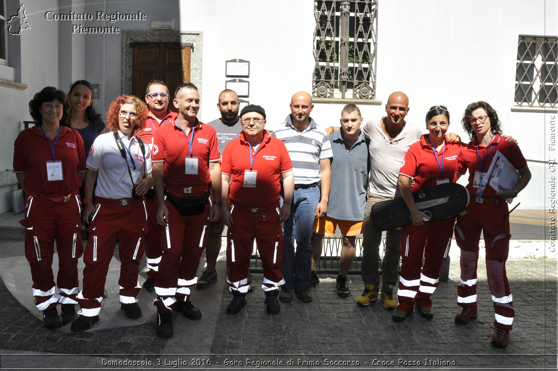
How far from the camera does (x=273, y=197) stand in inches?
173

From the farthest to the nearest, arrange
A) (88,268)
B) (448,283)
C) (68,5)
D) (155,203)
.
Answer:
(68,5) → (448,283) → (155,203) → (88,268)

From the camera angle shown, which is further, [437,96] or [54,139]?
[437,96]

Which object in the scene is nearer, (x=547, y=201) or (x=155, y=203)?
(x=155, y=203)

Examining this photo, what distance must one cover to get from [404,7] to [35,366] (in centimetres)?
869

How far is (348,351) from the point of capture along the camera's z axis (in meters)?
3.77

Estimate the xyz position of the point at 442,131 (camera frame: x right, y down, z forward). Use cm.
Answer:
(152, -51, 426)

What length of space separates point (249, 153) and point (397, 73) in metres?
5.87

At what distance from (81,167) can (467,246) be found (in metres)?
3.64

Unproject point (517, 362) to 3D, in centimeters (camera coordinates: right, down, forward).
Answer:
(191, 142, 367)

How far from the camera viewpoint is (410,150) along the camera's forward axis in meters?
4.36

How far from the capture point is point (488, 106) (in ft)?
13.6

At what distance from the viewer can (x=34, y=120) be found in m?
3.98

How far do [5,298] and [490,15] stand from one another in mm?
9517

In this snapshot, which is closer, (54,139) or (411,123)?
(54,139)

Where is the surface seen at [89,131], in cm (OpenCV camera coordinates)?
(-196, -56, 471)

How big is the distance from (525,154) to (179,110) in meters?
8.07

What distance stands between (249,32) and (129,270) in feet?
20.1

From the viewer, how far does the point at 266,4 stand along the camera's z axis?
29.2ft

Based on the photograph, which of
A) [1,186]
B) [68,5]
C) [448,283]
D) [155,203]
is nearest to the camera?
[155,203]

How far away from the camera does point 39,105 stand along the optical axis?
155 inches

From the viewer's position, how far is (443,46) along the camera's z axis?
362 inches

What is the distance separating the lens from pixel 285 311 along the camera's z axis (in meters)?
4.61
